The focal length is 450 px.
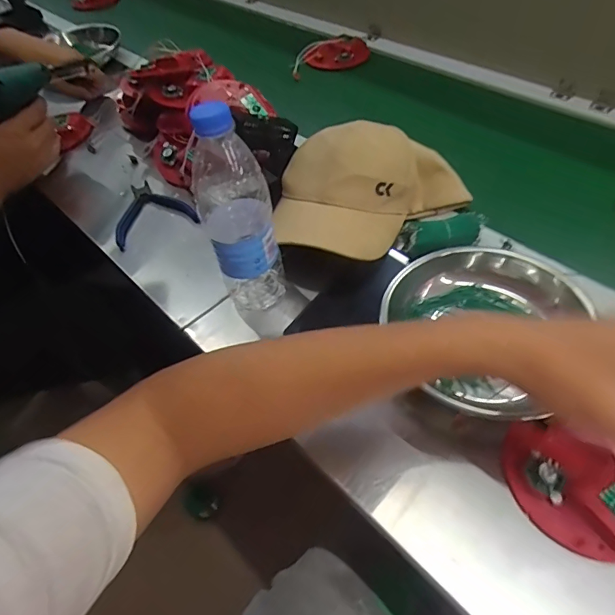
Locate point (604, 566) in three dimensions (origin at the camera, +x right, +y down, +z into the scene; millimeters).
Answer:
(211, 184, 320)

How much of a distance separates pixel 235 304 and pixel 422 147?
0.921 ft

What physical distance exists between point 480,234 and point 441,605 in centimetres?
38.7

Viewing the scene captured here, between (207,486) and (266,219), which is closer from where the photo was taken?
(266,219)

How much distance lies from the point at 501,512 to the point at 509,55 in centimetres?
90.5

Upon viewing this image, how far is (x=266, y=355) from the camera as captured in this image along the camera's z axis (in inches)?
12.02

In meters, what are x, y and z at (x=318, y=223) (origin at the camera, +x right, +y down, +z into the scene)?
(0.011, -0.090, 0.482)

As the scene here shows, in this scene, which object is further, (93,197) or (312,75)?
(312,75)

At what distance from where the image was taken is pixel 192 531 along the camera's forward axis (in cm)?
86.9

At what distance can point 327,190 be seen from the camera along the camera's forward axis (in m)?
0.521

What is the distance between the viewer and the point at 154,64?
629 mm

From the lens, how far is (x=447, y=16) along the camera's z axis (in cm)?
85.7

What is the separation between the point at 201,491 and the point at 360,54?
3.081 ft

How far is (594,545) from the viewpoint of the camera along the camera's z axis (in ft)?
1.058

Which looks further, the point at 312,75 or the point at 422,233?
the point at 312,75

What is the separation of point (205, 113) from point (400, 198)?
26.0 cm

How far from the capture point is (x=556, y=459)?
0.354 m

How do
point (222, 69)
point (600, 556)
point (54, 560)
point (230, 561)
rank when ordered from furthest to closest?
point (230, 561) → point (222, 69) → point (600, 556) → point (54, 560)

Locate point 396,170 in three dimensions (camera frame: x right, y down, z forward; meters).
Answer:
(0.100, -0.154, 0.507)

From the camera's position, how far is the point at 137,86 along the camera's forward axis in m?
0.657

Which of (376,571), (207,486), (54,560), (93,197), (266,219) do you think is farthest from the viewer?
(207,486)

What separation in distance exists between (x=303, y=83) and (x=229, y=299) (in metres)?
0.519

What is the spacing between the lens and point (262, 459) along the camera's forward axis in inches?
44.23
